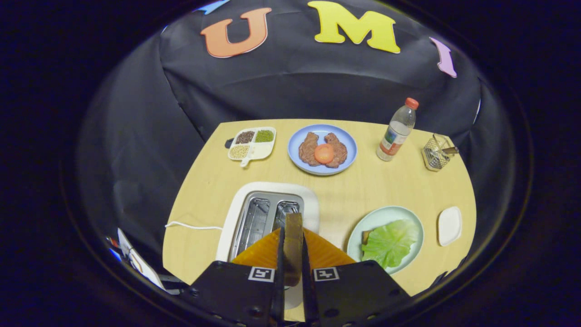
- From this vantage point, how far off is the toaster near column 268, row 214? Give it in mm.
= 176
- If I'm looking through this camera, how far away is pixel column 193, row 142? Give it in mm.
= 705
- Tell me how far into the scene the bread slice near column 292, row 241 sits, measured from the camera. Give it in mm.
= 106
- From the camera, how far is pixel column 297, row 162? Give it in mm.
= 406
- What's nearer the camera in this picture, pixel column 282, row 186 or pixel column 240, row 126?
= pixel column 282, row 186
- i need the depth for pixel column 278, row 181
Give it in mm.
= 391
